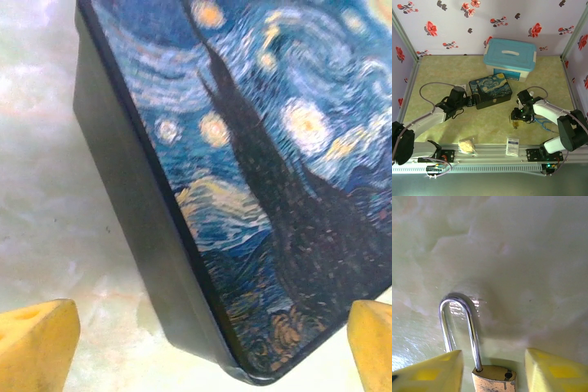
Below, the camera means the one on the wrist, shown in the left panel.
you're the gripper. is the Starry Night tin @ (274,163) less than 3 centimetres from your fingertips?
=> nope
